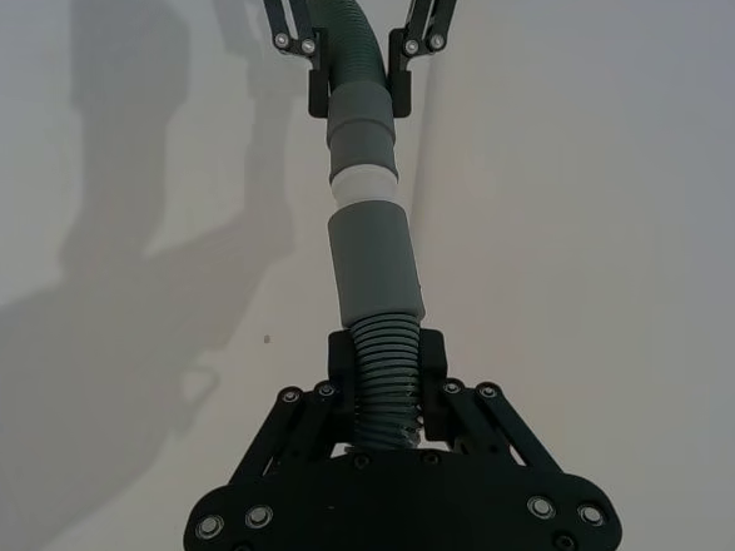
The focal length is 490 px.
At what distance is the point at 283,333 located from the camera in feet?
1.065

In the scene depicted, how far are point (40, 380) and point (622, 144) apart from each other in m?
0.415

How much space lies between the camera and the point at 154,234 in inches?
10.17

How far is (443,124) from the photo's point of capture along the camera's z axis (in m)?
0.421

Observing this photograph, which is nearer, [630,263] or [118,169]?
[118,169]

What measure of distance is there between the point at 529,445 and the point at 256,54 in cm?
26.1

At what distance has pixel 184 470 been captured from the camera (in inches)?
11.08

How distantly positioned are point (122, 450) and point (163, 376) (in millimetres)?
43

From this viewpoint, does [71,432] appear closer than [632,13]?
Yes

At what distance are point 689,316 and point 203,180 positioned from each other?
0.366m

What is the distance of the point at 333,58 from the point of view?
18.9cm

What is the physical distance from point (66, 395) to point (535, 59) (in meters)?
0.419

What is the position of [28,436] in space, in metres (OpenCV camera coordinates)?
(-0.159, 0.075, 0.227)

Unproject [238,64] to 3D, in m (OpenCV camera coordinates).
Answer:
(-0.074, -0.120, 0.281)

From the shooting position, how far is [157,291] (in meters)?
0.264

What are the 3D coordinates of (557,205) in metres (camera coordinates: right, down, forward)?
(0.158, -0.058, 0.408)

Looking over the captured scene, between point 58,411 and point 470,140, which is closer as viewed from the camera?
point 58,411

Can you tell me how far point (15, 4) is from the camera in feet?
0.698

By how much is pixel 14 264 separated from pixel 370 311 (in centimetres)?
17.0

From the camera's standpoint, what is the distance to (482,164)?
44.4cm

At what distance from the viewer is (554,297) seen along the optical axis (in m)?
0.405
